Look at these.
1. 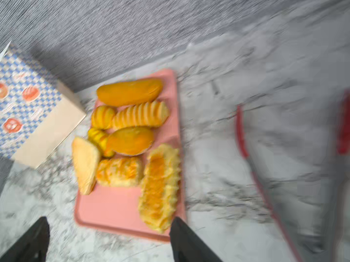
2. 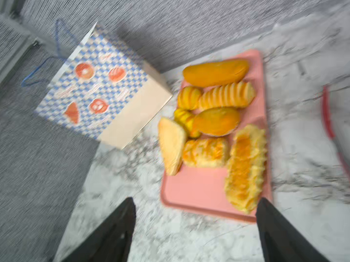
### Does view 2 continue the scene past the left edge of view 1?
yes

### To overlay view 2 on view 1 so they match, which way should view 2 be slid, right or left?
left

